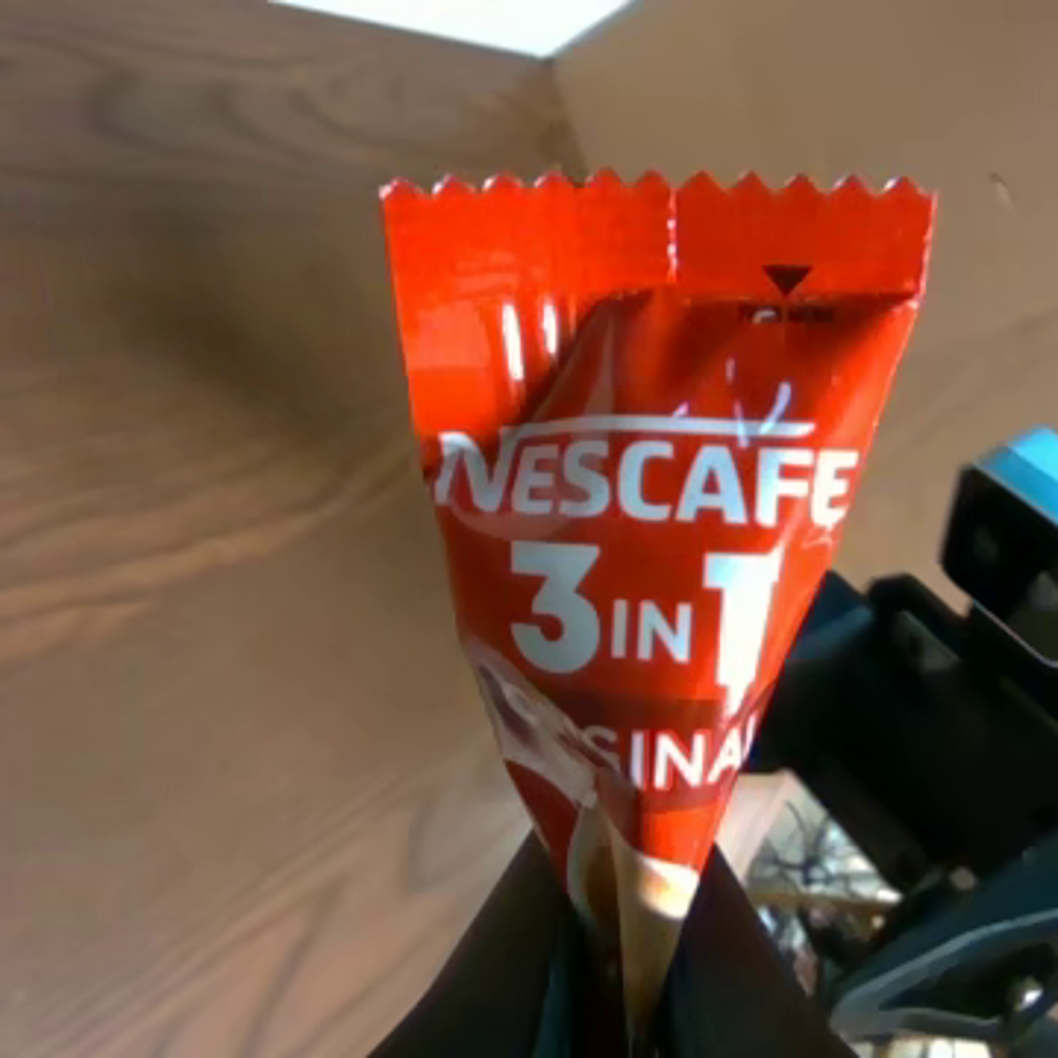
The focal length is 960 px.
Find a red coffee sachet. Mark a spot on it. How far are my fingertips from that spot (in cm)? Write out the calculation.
Where the fingertips would meet: at (594, 867), depth ≈ 9.5 cm
Red coffee sachet: at (659, 327), depth ≈ 7.2 cm
Forward = object depth - fingertip depth = 7.2 - 9.5 = -2.3 cm
Right of the fingertips ≈ 0.5 cm
Down from the fingertips ≈ -4.9 cm
Total distance = √(forward² + right² + down²) = √((-2.3)² + 0.5² + (-4.9)²) = 5.4 cm
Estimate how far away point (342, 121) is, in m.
0.690
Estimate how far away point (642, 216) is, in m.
0.072
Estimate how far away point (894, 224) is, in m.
0.070
